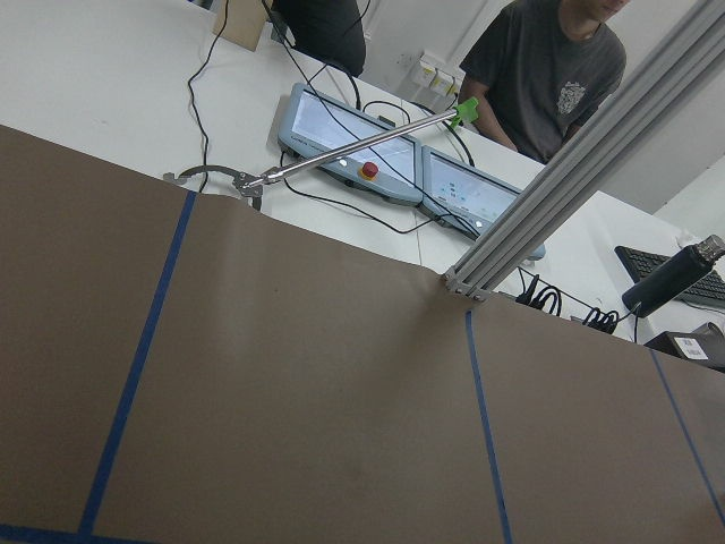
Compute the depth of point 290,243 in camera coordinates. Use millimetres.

668 mm.

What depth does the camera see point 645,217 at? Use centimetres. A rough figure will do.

158 cm.

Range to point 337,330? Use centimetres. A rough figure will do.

62 cm.

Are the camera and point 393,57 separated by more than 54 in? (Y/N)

Y.

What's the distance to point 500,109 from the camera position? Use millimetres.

1703 mm.

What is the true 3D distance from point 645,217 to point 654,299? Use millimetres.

536 mm.

